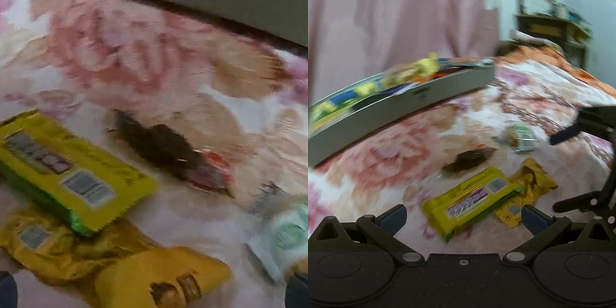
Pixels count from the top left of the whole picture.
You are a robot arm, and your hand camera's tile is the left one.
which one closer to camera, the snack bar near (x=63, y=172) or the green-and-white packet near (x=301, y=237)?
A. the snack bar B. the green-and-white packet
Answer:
B
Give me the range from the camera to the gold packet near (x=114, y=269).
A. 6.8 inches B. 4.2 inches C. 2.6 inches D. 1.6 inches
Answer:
A
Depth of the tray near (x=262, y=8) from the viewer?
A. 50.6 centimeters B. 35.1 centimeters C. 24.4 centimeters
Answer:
C
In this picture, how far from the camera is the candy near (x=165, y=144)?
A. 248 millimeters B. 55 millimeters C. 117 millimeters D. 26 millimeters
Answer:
A
